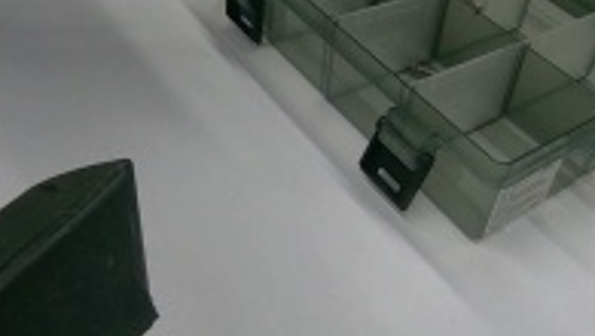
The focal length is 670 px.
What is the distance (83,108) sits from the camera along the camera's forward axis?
28.2cm

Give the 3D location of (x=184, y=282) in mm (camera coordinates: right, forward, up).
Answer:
(-35, 224, -37)

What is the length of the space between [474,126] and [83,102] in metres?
0.162

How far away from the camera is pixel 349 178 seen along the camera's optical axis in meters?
0.259

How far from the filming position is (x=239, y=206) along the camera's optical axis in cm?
24.8

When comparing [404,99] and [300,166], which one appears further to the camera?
[300,166]

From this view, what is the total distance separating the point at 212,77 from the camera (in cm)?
30.0

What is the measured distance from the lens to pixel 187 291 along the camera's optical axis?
221 mm

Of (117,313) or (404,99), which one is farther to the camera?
(404,99)

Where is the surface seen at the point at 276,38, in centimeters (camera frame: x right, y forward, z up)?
(-0.9, 31.0, 6.0)

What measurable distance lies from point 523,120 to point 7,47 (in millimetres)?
227

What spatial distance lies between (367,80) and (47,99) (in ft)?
0.428

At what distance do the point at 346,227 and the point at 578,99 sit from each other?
10.3 cm

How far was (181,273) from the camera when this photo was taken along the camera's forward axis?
22.6 cm

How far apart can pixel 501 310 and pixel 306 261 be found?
0.068 meters

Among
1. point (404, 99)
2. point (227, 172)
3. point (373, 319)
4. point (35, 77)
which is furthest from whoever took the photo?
point (35, 77)

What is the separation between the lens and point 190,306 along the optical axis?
21.7 centimetres

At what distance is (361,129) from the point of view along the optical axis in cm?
27.6

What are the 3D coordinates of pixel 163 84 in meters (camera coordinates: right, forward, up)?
(-0.056, 0.296, 0.036)

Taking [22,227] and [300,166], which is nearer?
[22,227]

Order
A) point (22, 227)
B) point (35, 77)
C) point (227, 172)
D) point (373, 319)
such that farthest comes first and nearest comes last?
point (35, 77), point (227, 172), point (373, 319), point (22, 227)

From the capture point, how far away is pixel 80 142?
269mm

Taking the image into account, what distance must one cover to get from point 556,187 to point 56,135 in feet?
0.637
